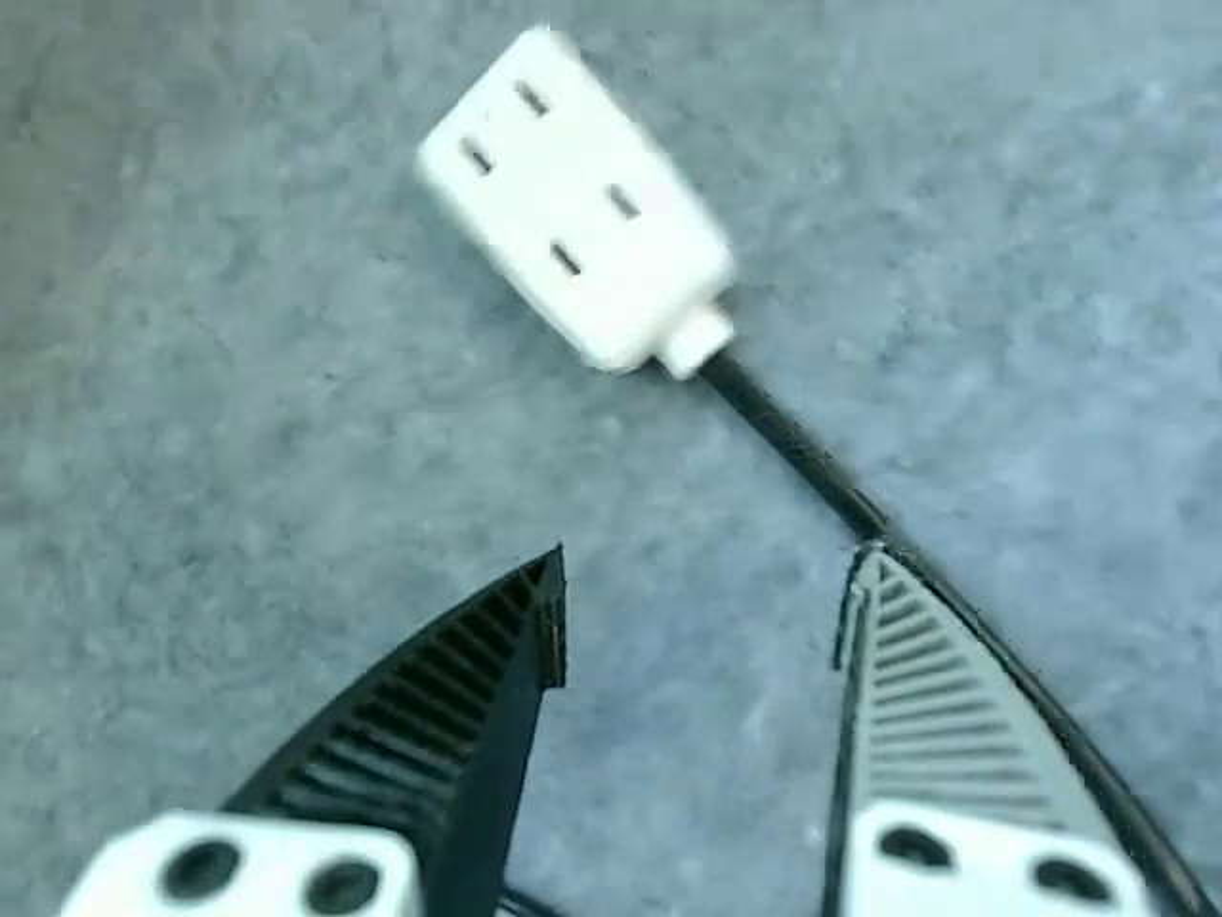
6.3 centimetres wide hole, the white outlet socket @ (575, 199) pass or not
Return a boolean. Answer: True
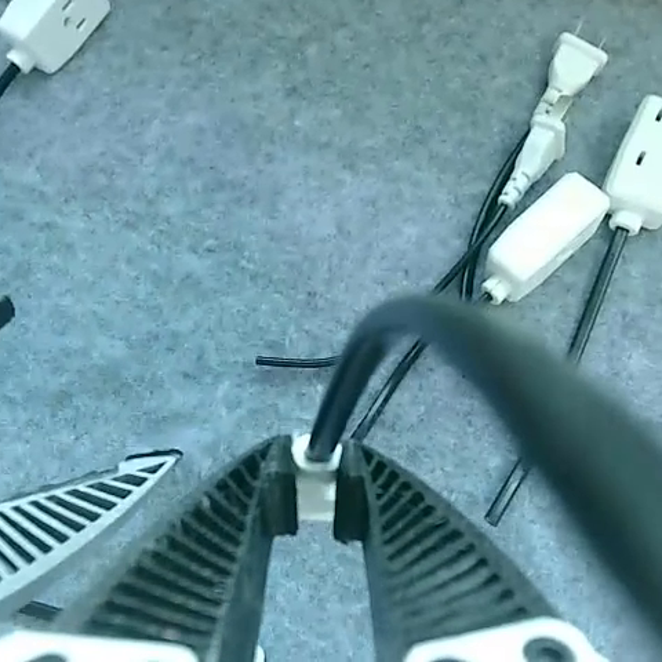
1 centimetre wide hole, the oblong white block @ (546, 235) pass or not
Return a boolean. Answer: False
